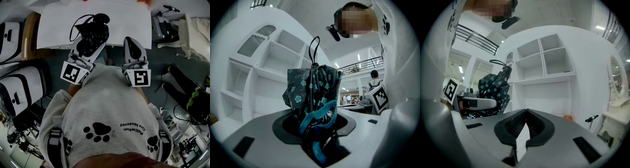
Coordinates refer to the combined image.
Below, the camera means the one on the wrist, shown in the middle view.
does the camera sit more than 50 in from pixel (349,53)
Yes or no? Yes
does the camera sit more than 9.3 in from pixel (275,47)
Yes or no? Yes
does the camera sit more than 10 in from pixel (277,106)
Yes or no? Yes
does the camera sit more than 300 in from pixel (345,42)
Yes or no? No
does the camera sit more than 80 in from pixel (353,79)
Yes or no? Yes
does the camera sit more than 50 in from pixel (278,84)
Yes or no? No
